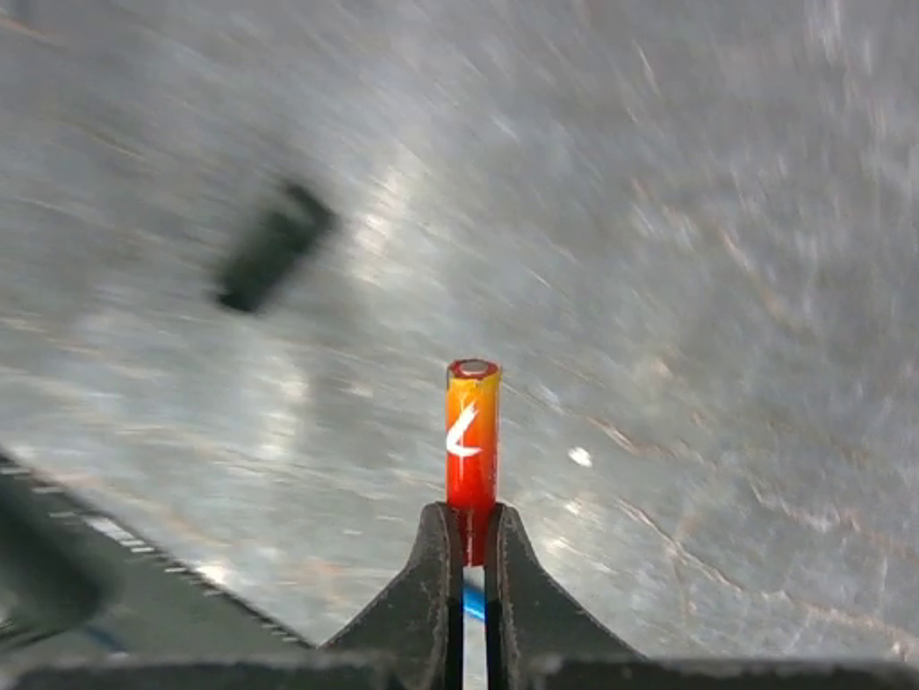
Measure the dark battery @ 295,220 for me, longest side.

6.1 cm.

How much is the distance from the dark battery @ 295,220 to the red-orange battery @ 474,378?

19.4 cm.

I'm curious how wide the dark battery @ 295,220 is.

2.6 cm.

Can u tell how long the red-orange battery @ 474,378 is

4.0 cm.

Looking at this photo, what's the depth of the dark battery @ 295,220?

28.9 cm.

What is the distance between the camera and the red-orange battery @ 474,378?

12.8 cm.

